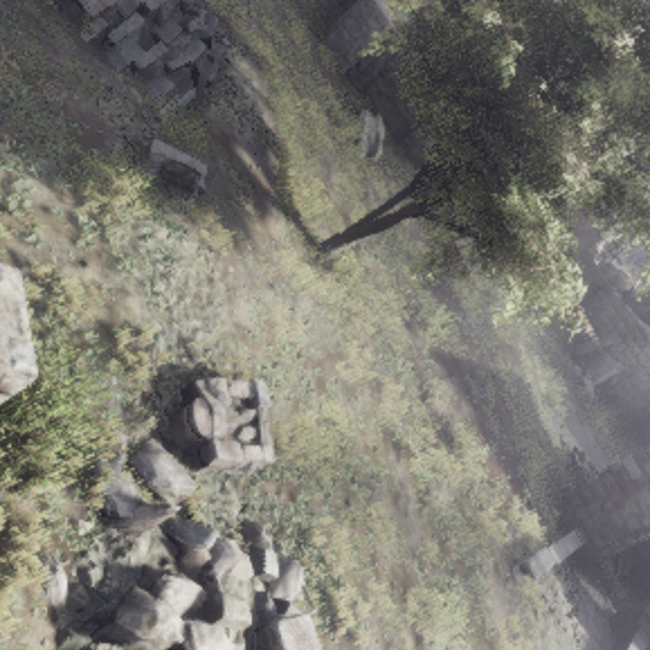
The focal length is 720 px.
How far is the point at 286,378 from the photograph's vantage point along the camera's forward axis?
45.4ft

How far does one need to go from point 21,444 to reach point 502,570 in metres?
11.6

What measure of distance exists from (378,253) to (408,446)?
21.6 ft

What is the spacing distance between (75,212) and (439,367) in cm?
1131

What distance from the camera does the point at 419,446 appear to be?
1668 cm

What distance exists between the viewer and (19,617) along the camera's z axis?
800 cm

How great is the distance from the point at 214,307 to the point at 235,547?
4489 millimetres

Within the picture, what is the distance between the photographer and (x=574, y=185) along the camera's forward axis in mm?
11573

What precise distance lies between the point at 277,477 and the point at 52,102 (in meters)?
7.23

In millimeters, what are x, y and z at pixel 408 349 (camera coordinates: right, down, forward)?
(2342, 632, 19242)

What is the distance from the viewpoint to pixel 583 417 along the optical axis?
3145 centimetres

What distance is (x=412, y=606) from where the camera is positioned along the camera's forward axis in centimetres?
1361

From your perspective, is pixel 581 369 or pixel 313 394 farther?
pixel 581 369

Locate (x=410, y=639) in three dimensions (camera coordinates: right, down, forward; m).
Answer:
(1.63, 5.66, 13.20)

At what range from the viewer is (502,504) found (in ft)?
58.6

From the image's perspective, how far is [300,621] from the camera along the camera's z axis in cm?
1014

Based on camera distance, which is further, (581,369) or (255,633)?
(581,369)

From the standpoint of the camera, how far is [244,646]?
955 cm

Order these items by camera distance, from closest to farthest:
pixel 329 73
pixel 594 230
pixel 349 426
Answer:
pixel 349 426 < pixel 329 73 < pixel 594 230

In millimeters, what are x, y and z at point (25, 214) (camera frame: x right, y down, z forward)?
(-4141, -1591, 10726)

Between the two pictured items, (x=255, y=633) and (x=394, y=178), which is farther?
(x=394, y=178)

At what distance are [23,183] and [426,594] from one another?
10240 millimetres

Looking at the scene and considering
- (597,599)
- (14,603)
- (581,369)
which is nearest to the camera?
(14,603)
